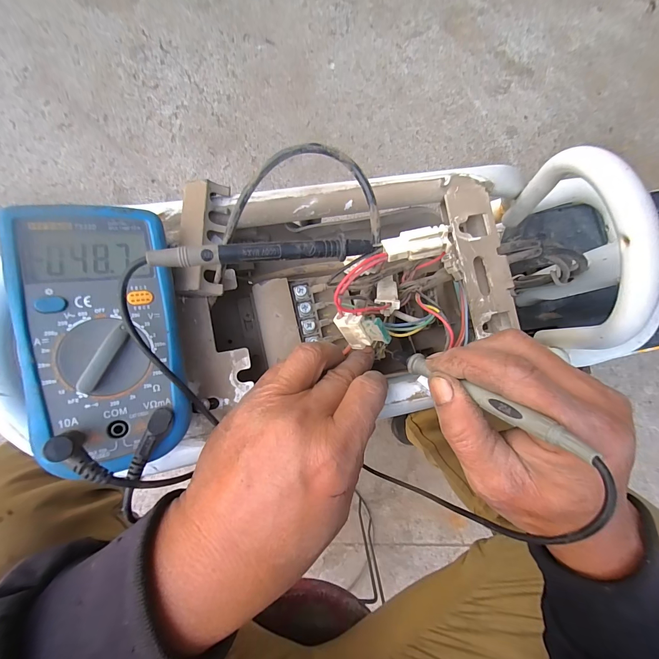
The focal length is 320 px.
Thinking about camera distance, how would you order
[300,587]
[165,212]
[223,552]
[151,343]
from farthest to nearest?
[300,587], [165,212], [151,343], [223,552]

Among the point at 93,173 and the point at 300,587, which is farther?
the point at 93,173

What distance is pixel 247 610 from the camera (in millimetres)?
140

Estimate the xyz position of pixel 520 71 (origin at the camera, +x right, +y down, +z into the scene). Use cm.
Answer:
(43.2, -58.2, 71.9)

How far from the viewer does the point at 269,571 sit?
0.139 metres

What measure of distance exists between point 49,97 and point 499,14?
3.243 ft

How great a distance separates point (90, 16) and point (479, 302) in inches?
38.29

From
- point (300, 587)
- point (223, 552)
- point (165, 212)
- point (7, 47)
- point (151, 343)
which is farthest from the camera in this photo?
point (7, 47)

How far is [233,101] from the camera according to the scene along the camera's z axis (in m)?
0.680

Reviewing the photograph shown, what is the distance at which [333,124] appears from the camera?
0.694 metres

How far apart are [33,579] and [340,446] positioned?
0.566 feet

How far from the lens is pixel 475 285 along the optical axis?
23.2cm

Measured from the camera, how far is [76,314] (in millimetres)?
157

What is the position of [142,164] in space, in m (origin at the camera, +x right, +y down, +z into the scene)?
(-0.392, -0.346, 0.668)

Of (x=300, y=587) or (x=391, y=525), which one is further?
(x=391, y=525)

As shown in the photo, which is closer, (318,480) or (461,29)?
(318,480)

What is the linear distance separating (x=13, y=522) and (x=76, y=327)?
0.174 m

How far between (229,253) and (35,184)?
2.601ft

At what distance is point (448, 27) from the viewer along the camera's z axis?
27.88 inches

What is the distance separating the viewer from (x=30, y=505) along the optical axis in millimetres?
229

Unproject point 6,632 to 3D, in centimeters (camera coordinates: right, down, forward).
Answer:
(-14.0, 13.1, 13.8)

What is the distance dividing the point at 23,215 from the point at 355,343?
0.598 ft

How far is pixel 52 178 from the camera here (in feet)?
2.162
